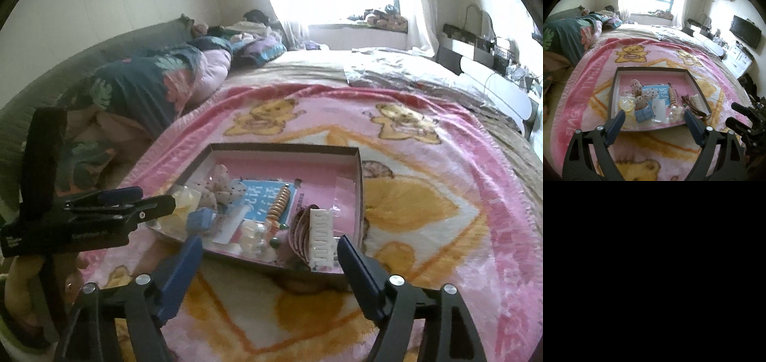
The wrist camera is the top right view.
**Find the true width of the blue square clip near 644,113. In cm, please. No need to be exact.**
3 centimetres

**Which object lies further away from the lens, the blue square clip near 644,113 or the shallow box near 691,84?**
the shallow box

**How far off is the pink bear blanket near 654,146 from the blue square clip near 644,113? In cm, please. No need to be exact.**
9 centimetres

